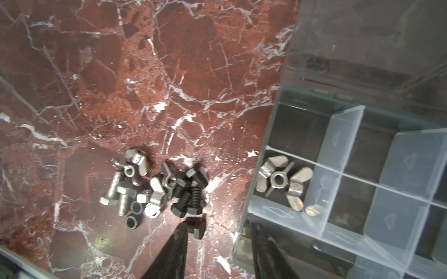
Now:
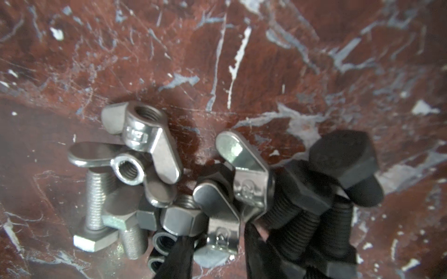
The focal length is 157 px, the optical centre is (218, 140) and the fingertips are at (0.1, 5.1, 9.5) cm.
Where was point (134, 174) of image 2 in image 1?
[131, 173]
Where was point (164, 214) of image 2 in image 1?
[138, 192]
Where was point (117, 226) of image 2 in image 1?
[121, 192]
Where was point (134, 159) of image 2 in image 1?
[132, 167]
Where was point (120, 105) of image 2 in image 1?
[133, 149]
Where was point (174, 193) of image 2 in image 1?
[143, 180]
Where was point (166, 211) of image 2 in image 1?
[139, 192]
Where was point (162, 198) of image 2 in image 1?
[139, 182]
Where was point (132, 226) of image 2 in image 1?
[126, 193]
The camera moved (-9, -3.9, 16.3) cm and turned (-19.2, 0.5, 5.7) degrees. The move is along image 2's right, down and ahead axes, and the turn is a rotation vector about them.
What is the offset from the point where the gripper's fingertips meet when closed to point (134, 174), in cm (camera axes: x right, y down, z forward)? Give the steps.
Same point in image 1: (131, 173)
Lens distortion: small
Corrected for the turn = (131, 173) rotated by (19.2, -0.5, -5.7) degrees = (132, 128)
Shift in y = 128 − 174 = -46 px
Pixels from centre = 128 − 140 = -12 px
Depth = (focal length × move down − pixels from centre × move ahead) ÷ shift = (157 × (-3.9) − (-12) × 16.3) ÷ (-46) = (-612.3 − (-195.6)) ÷ (-46) = -416.7 ÷ (-46) = 9.1 cm
Right of the camera = (x − centre x) × depth ÷ focal length = (134 − 218) × 9.1 ÷ 157 = -4.9 cm
Down from the camera = (y − centre y) × depth ÷ focal length = (174 − 140) × 9.1 ÷ 157 = 2.0 cm
Offset = (right, down, depth) − fingertips = (-4.9, 2.0, 9.1) − (0.1, 5.1, 9.5) = (-5.0, -3.1, -0.4) cm
Is that point where the fingertips would close? no
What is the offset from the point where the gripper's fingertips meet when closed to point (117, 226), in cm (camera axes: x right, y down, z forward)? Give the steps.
Same point in image 1: (121, 192)
Lens distortion: small
Corrected for the turn = (121, 192) rotated by (19.2, -0.5, -5.7) degrees = (128, 147)
Shift in y = 147 − 226 = -79 px
Pixels from centre = 147 − 140 = 7 px
Depth = (focal length × move down − pixels from centre × move ahead) ÷ shift = (157 × (-3.9) − 7 × 16.3) ÷ (-79) = (-612.3 − 114.1) ÷ (-79) = -726.4 ÷ (-79) = 9.2 cm
Right of the camera ≈ -5.9 cm
Down from the camera ≈ 4.7 cm
Offset = (right, down, depth) − fingertips = (-5.9, 4.7, 9.2) − (0.1, 5.1, 9.5) = (-6.0, -0.4, -0.3) cm
Is that point where the fingertips would close? no
